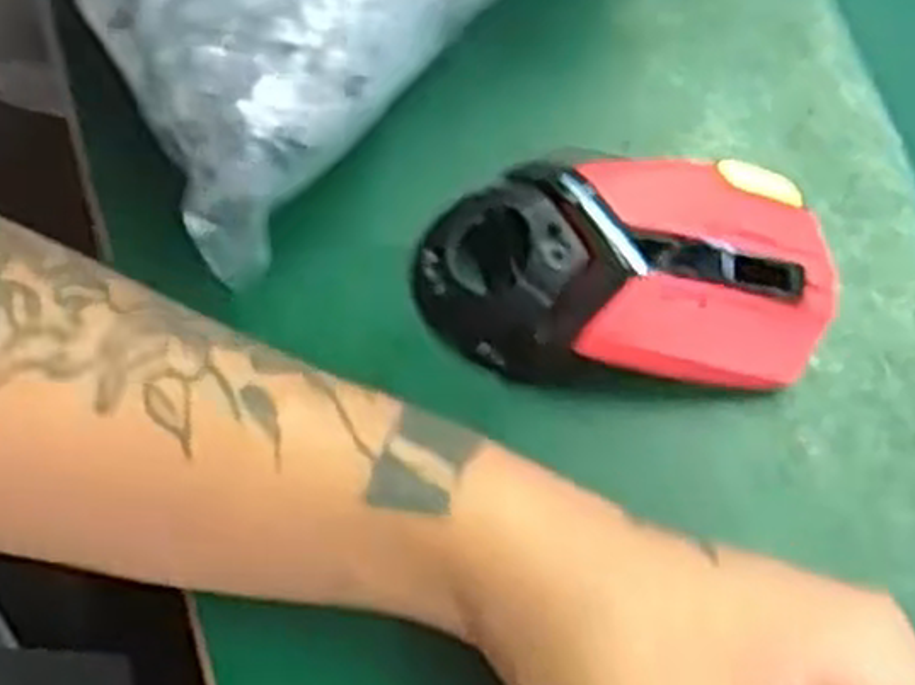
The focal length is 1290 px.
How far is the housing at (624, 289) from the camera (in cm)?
37.8
